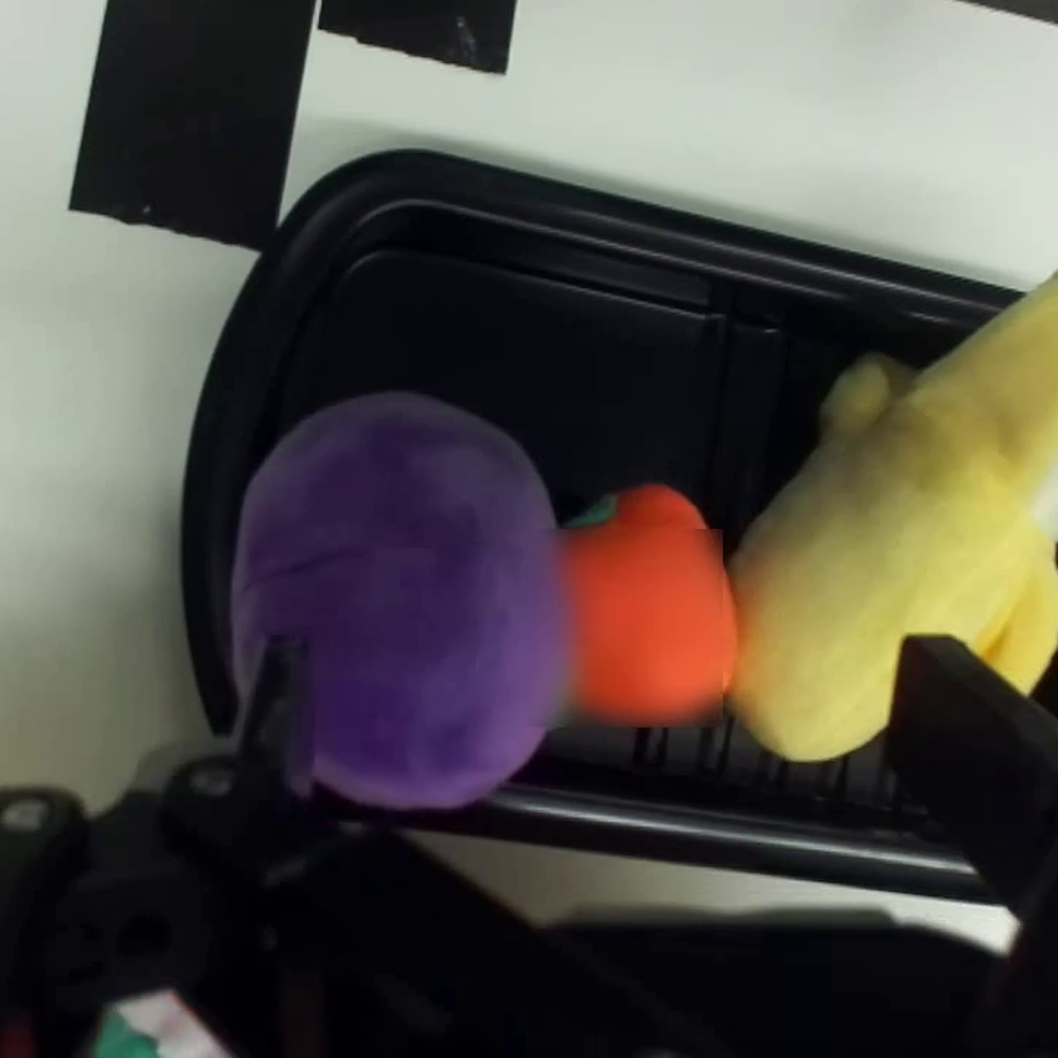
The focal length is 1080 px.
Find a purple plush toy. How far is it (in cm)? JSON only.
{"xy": [394, 553], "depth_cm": 19.4}
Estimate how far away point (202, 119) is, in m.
0.268
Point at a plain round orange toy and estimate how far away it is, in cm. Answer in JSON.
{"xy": [650, 585], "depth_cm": 23.3}
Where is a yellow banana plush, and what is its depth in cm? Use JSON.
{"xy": [897, 548], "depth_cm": 23.0}
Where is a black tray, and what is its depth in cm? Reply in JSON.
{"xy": [642, 332], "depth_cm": 28.3}
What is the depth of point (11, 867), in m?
0.100
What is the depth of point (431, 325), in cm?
27.4
